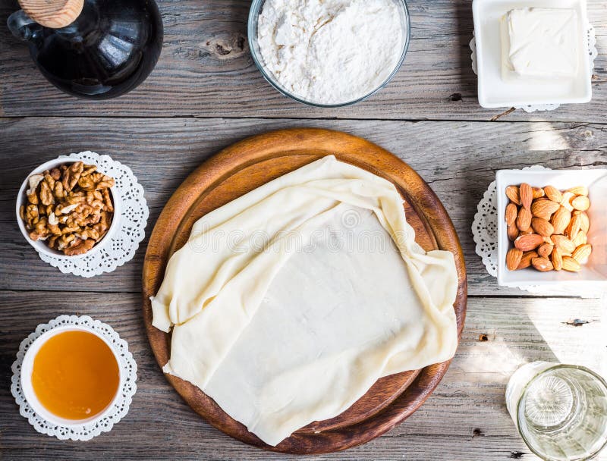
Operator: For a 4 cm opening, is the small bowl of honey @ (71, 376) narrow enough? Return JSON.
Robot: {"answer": false}
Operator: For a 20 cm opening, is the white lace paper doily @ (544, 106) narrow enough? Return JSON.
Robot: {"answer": true}
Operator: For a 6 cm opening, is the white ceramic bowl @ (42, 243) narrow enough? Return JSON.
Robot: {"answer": false}
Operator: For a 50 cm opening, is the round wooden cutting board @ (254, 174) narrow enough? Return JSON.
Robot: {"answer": true}
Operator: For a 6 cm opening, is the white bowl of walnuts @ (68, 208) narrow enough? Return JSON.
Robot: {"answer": false}
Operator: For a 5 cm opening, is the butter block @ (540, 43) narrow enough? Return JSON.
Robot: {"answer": false}
